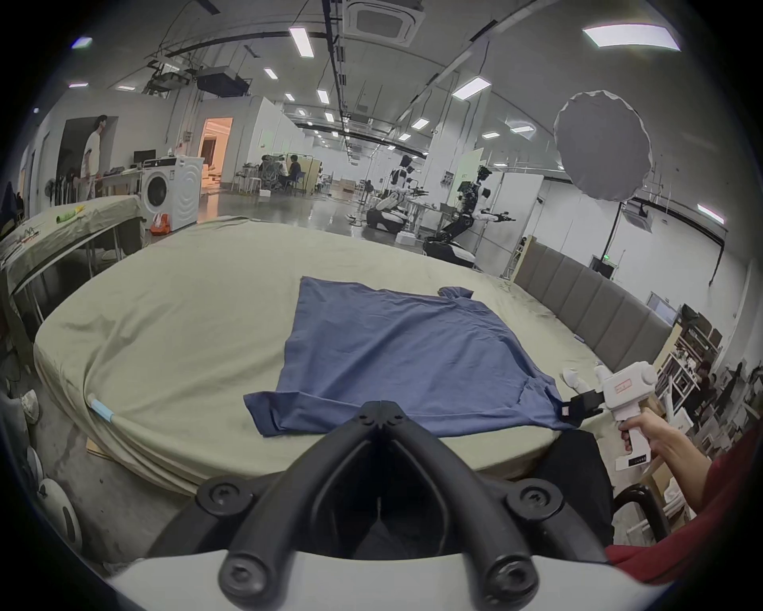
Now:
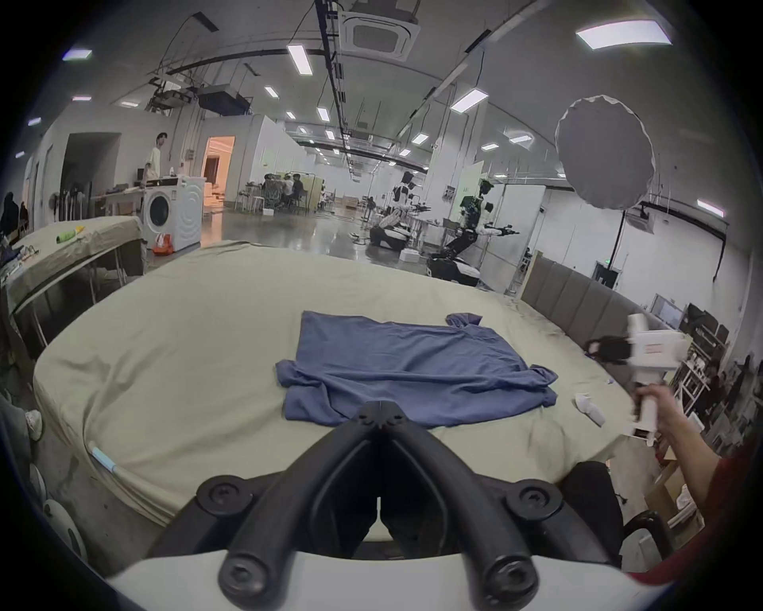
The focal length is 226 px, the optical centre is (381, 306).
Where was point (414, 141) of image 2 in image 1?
[414, 126]
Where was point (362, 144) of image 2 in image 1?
[361, 128]
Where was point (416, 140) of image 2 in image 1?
[416, 125]
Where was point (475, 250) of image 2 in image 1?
[471, 235]
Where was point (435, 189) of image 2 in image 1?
[434, 174]
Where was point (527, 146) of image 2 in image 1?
[528, 137]
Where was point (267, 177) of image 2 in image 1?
[264, 158]
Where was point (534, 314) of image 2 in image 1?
[526, 296]
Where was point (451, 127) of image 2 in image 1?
[452, 114]
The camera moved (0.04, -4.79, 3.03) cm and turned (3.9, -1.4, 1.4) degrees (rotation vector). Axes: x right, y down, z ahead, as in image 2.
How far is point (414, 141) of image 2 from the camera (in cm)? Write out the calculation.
In image 1: (414, 126)
Lens distortion: too large to triangulate
Depth ≈ 638.7 cm
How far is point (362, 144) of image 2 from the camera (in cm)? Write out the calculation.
In image 1: (361, 128)
Lens distortion: too large to triangulate
Depth ≈ 677.5 cm
